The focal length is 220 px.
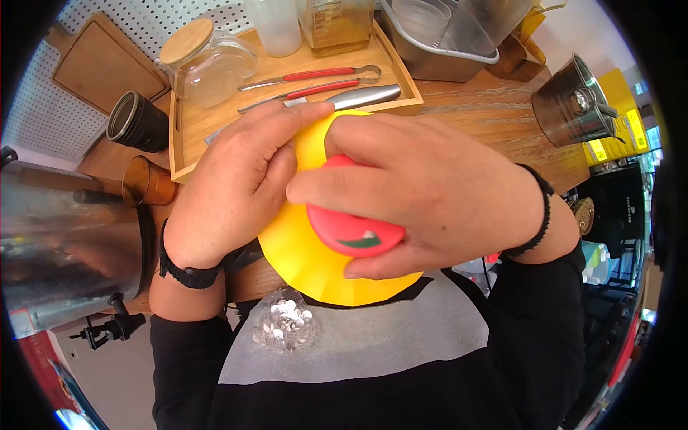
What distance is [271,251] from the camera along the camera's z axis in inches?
6.28

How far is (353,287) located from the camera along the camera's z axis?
0.16 meters

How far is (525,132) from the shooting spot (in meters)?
0.28

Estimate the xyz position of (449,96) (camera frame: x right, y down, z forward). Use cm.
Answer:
(19.9, -20.1, 29.4)

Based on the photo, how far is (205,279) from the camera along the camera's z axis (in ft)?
0.48

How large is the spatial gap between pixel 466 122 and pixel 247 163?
1.132 ft

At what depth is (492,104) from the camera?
0.29m

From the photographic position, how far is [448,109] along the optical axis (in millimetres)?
293

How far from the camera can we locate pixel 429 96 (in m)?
0.29

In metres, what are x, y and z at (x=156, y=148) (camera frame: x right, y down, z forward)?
(-0.293, -0.112, 0.270)

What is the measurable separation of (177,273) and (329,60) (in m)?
0.35

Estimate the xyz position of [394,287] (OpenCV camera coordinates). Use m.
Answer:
(0.047, 0.055, 0.155)

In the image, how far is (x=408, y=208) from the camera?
0.298 feet

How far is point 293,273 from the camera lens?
15.8 cm
